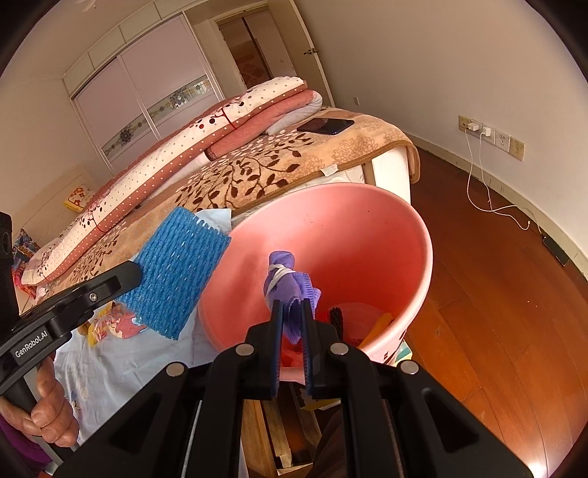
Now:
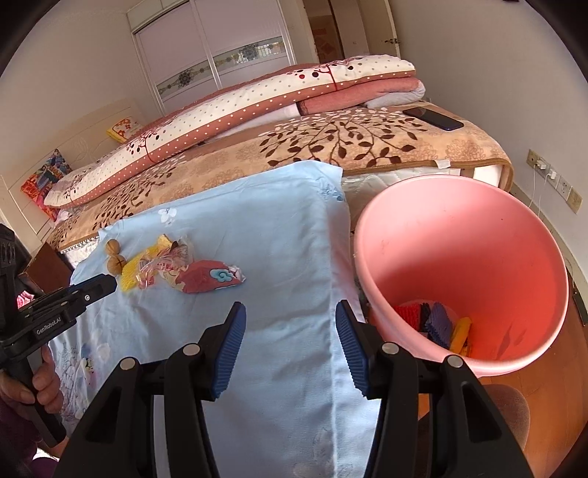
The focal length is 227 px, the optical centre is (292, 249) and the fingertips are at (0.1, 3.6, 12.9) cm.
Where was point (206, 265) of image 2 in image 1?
[130, 315]
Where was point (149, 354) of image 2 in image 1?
[110, 387]
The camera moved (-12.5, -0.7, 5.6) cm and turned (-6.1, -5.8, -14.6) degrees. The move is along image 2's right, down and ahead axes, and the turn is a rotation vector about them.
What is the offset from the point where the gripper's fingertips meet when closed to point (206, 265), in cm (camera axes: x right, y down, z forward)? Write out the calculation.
Match in image 1: (130, 315)
Lens distortion: too large to triangulate
Depth by eye ≈ 21.2 cm
Right of the camera ≈ -8.4 cm
Down from the camera ≈ 1.5 cm
Offset = (right, down, depth) − fingertips = (-8.4, 1.5, 21.2) − (0.1, 3.6, 12.9) = (-8.5, -2.1, 8.3) cm
Would closing now pinch that exact spot? no
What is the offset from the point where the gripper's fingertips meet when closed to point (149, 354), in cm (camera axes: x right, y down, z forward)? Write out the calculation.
Match in image 1: (110, 387)
Lens distortion: too large to triangulate
Depth by eye ≈ 18.2 cm
Right of the camera ≈ -14.7 cm
Down from the camera ≈ 10.8 cm
Offset = (right, down, depth) − fingertips = (-14.7, 10.8, 18.2) − (0.1, 3.6, 12.9) = (-14.8, 7.2, 5.3) cm
Would closing now pinch that exact spot? no
